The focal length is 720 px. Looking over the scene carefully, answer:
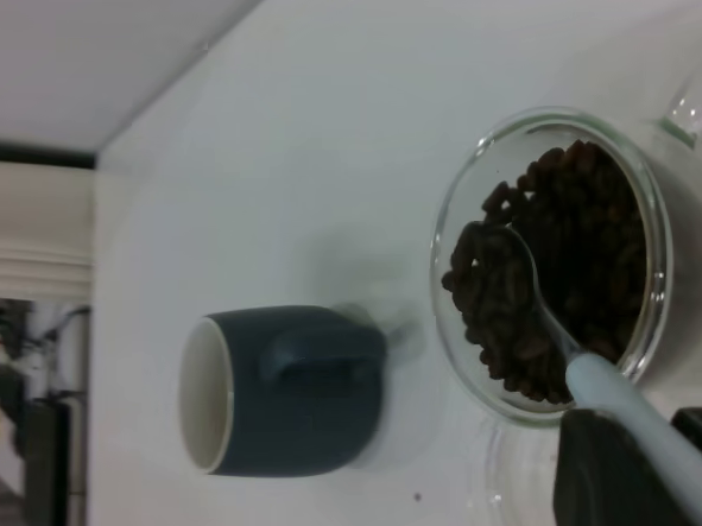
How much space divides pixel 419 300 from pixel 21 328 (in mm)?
1558

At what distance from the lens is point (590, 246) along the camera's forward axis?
0.205m

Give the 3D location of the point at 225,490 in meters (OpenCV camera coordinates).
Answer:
(-0.095, 0.172, 0.546)

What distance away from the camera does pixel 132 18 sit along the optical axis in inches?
22.93

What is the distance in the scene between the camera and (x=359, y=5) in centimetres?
42.5

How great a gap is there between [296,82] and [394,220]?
154mm

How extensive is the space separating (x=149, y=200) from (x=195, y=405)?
0.392 metres

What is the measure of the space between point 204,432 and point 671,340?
0.244 m

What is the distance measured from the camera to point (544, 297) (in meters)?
0.211

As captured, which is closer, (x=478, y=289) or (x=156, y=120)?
(x=478, y=289)

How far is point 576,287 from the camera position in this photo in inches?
8.13

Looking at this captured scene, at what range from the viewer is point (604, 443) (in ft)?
0.359

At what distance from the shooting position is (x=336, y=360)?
0.334 m

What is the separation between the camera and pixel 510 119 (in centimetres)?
31.6

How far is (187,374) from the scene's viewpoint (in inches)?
15.44

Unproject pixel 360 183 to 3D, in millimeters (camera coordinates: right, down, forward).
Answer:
(5, -45, 411)

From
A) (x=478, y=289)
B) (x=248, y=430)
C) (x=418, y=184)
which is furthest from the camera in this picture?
(x=418, y=184)

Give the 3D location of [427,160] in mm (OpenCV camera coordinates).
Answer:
(38, -51, 362)

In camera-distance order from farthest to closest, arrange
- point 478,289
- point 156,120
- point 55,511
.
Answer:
point 55,511, point 156,120, point 478,289

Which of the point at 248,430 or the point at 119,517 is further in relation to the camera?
the point at 119,517

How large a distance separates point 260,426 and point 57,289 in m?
0.667

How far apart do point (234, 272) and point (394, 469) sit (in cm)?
23.4

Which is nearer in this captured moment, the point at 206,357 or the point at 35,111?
the point at 206,357
